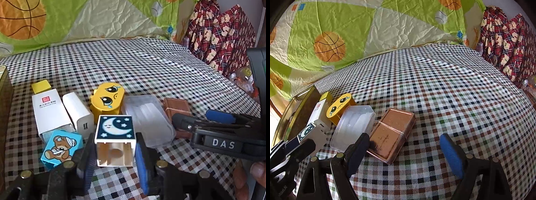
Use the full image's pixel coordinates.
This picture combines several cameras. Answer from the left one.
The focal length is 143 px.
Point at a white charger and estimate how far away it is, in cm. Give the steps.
Position in the image: (78, 114)
Endpoints: (71, 119), (89, 109)
Apparent size = √((89 - 71)² + (119 - 109)²) = 21 px
True size ≈ 2.3 cm
Depth = focal length · true size / apparent size = 143 · 2.3 / 21 = 15.7 cm
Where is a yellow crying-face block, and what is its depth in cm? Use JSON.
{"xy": [107, 101], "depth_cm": 17.9}
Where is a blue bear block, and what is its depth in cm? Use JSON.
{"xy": [61, 149], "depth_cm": 12.1}
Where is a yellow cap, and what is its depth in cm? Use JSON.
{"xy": [41, 87], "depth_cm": 19.9}
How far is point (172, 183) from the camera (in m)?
0.060
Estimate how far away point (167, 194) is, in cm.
5.4
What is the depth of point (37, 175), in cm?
7.0
